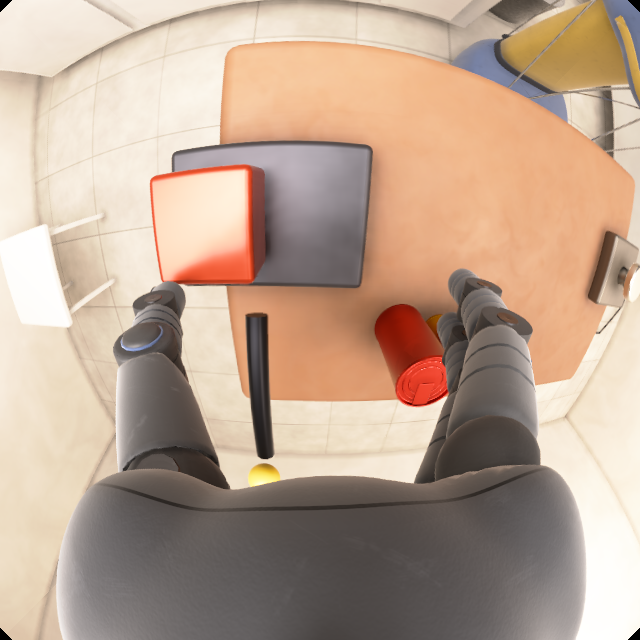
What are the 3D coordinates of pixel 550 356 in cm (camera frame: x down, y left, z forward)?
(5.8, -36.4, 30.9)

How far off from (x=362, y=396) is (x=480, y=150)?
0.30 meters

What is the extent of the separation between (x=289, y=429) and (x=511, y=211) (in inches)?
61.91

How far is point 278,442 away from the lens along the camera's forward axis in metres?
1.59

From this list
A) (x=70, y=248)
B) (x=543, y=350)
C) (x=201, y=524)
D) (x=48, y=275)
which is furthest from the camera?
(x=70, y=248)

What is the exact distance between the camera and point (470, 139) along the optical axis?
17.9 cm

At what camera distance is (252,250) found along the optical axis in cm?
15.6

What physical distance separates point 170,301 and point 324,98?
7.67 inches

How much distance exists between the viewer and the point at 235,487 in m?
1.39

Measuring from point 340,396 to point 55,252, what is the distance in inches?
65.01

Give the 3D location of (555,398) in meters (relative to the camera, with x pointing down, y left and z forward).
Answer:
(0.671, -2.014, 1.589)

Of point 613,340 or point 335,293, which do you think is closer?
point 335,293

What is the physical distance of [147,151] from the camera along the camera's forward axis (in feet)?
2.51

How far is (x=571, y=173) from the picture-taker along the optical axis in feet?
0.59

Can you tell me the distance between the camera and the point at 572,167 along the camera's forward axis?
0.18 m

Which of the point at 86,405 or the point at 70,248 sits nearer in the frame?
the point at 70,248

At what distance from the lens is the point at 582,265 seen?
236mm

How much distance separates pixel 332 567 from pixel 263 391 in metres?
0.17

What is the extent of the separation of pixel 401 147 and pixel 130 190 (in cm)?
115.2

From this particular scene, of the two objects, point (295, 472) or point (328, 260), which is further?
point (295, 472)

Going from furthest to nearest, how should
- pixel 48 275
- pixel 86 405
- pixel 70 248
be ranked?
pixel 86 405, pixel 70 248, pixel 48 275

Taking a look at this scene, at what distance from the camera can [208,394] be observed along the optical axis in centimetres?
137.5

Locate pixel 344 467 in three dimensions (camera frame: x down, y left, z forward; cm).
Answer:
(97.2, -16.1, 157.4)
